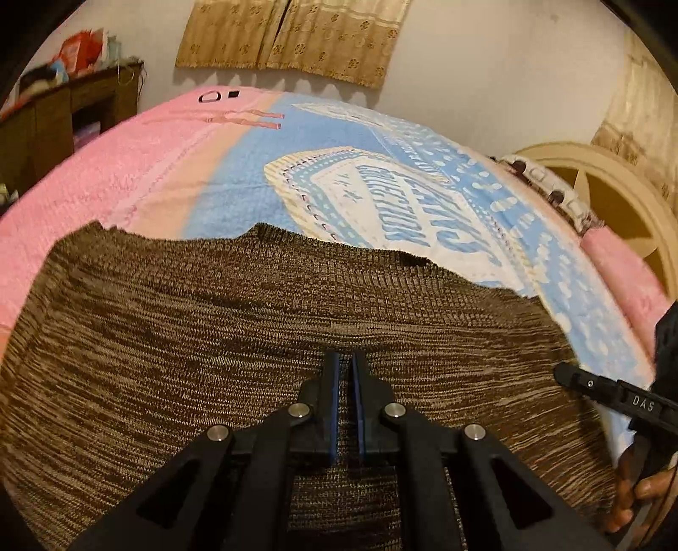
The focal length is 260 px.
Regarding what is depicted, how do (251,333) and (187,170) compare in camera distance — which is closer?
(251,333)

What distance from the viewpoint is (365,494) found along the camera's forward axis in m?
0.08

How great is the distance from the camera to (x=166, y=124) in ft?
0.96

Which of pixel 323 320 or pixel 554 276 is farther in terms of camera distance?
pixel 554 276

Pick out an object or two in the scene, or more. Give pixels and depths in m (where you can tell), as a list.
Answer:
- pink pillow (623, 271)
- fleecy blanket (237, 169): 0.222 m
- cream headboard (610, 182)
- brown knitted garment (254, 331): 0.111 m
- tan patterned curtain (293, 36)
- dark wooden cabinet (63, 114)

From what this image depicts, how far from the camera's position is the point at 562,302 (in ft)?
0.81

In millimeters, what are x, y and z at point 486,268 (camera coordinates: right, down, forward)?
(144, -21, 229)

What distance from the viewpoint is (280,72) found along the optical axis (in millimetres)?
1226

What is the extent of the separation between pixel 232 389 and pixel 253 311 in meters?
0.04

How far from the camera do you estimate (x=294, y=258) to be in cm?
14.6

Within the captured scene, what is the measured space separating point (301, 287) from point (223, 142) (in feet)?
0.86

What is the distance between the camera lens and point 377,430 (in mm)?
70

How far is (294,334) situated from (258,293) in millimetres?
28

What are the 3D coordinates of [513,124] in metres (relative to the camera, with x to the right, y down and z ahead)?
(1.173, -1.125, 1.202)

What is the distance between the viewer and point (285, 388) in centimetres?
10.1

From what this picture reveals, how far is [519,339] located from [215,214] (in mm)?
244

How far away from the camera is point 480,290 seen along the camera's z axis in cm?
18.4
